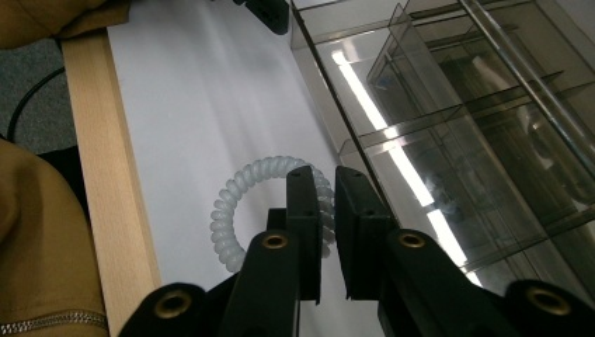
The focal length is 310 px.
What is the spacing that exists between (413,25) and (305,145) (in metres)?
0.108

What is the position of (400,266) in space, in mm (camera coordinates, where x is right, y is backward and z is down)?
(22, -64, 20)

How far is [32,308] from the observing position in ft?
0.647

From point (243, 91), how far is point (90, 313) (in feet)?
0.610

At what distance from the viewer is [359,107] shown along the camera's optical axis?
0.823ft

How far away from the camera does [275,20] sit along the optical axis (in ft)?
0.726

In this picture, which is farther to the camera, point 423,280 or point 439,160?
point 439,160

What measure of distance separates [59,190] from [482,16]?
306 millimetres

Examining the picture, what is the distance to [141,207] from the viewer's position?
0.209 metres

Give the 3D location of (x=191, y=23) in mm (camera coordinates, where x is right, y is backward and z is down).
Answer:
(-89, -259, -125)

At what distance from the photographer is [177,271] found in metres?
0.187

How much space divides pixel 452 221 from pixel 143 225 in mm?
213

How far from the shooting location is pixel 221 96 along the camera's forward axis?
237 mm

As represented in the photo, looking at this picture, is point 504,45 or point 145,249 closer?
point 504,45

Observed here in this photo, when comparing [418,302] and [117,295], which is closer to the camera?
[418,302]

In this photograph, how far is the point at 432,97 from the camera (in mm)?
198

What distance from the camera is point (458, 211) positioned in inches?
8.16
